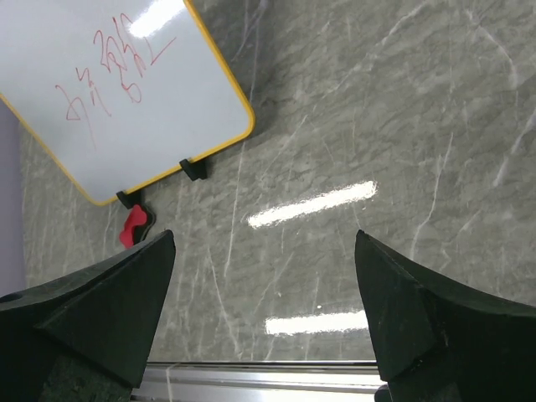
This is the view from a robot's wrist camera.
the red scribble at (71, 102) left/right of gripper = Left.
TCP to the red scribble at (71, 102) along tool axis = 0.299 m.
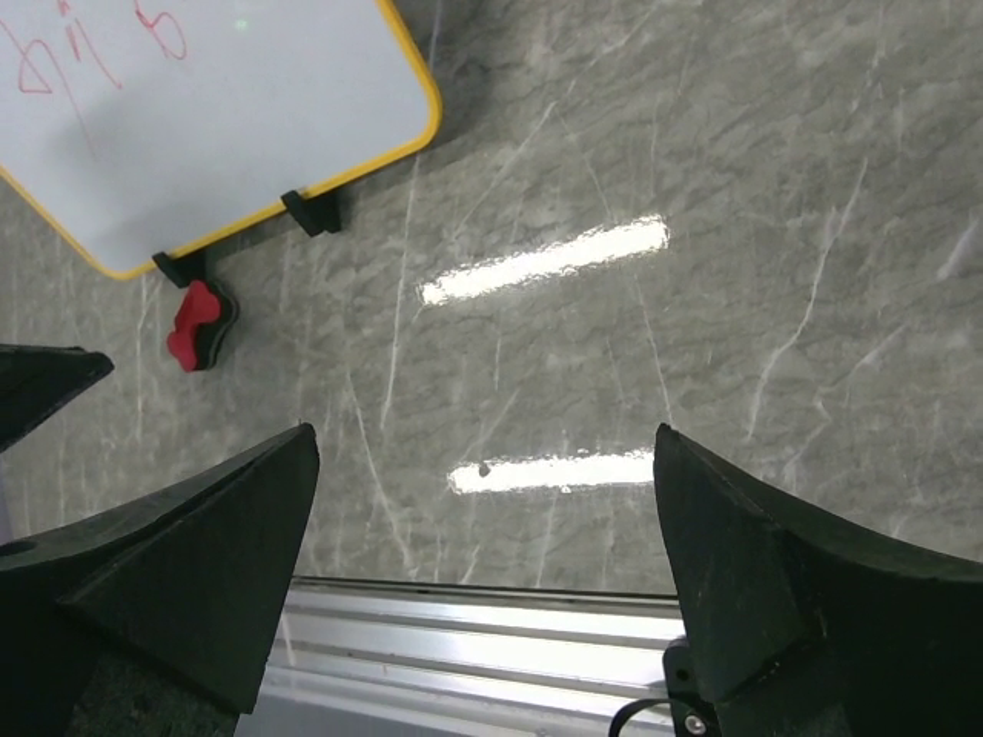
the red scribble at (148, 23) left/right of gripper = Left.
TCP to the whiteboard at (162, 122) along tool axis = 0.265 m.
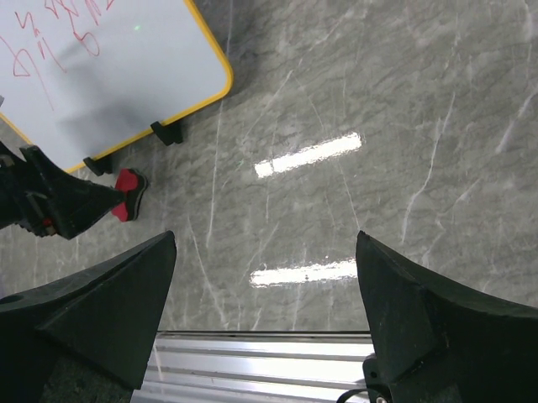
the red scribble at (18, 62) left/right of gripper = Left.
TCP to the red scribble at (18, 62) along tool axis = 0.285 m.
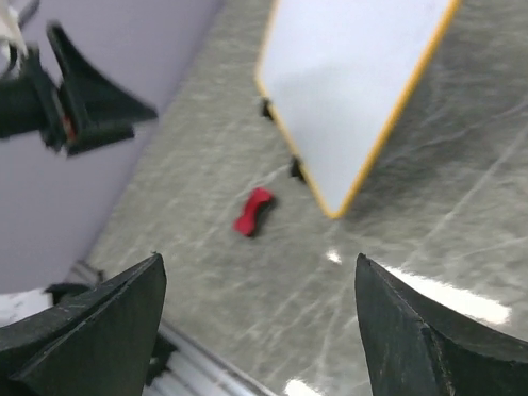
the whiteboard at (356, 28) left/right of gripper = Right.
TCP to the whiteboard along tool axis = 0.358 m.
